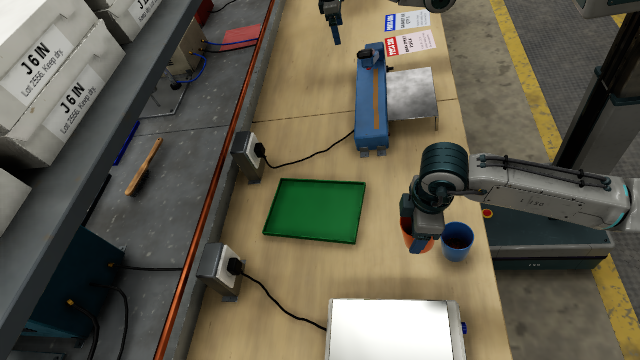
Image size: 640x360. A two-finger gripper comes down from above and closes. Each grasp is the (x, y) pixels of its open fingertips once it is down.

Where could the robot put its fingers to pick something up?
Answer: [[436, 250], [474, 255]]

